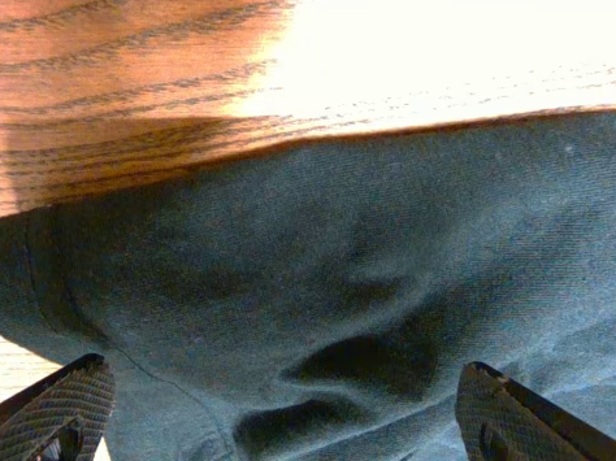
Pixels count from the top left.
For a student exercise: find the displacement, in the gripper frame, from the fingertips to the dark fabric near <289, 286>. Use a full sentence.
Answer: Using the gripper's own axes, the move from the fingertips to the dark fabric near <289, 286> is 0.1in to the right, 0.2in up and 1.2in forward.
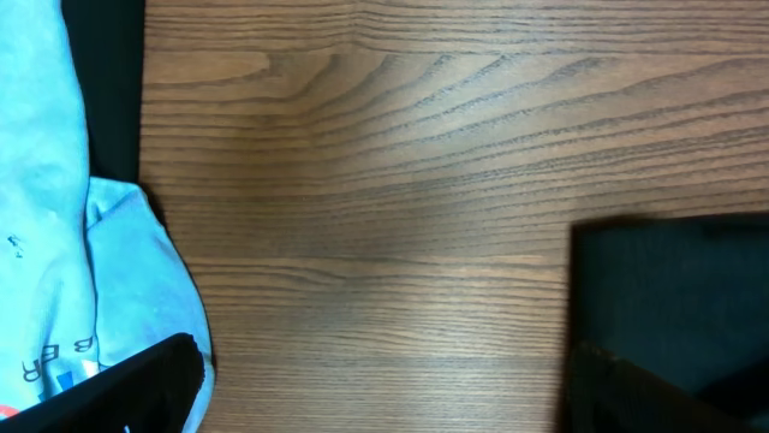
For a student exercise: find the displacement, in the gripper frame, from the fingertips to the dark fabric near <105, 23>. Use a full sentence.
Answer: Using the gripper's own axes, the move from the fingertips to the dark fabric near <105, 23> is 5.8in to the left, 2.9in up and 6.1in forward.
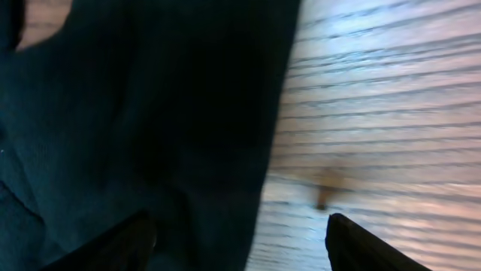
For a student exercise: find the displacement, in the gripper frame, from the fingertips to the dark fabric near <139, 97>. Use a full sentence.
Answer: Using the gripper's own axes, the move from the fingertips to the dark fabric near <139, 97> is 1.6in to the left, 1.7in up and 1.0in forward.
